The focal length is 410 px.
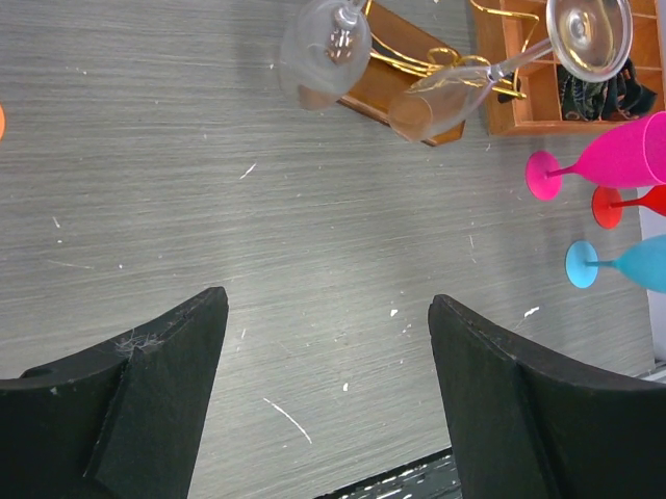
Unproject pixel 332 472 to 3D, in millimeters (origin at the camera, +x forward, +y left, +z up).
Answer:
(471, 1, -257)

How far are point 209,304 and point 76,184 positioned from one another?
32.9 centimetres

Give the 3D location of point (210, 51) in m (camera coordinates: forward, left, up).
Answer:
(0.429, 0.130, 0.212)

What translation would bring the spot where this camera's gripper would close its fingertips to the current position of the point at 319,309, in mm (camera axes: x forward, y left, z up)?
(321, 13, -50)

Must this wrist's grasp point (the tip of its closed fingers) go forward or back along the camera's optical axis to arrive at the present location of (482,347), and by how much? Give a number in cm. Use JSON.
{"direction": "back", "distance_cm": 5.2}

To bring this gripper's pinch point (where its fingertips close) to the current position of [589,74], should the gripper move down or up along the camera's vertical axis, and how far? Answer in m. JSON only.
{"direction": "up", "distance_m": 0.125}

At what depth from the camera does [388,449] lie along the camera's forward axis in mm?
500

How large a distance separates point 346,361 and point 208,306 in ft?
1.23

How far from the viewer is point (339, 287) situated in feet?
1.58

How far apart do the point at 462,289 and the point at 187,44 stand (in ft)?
1.45

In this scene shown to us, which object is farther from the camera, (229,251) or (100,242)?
(229,251)

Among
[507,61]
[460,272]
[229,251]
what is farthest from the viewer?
[460,272]

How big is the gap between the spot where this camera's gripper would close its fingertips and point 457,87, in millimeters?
269

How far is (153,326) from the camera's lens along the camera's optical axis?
104mm

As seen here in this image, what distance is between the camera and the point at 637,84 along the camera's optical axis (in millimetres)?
604

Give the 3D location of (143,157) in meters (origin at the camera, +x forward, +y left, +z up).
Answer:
(0.402, 0.188, 0.093)

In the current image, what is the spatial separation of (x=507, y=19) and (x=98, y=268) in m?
0.63

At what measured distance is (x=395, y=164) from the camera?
515mm

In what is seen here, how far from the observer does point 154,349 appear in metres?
0.09

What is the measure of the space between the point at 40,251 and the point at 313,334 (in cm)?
28.0

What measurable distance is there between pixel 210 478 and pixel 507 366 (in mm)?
428

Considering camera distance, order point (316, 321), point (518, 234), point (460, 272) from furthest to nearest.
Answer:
point (518, 234), point (460, 272), point (316, 321)

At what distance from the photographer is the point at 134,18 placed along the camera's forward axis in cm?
40.2

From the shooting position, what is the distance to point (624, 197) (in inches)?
27.19

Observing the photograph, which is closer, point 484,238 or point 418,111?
point 418,111

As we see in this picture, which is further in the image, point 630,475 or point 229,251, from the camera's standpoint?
point 229,251

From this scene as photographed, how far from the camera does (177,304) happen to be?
41.1 centimetres
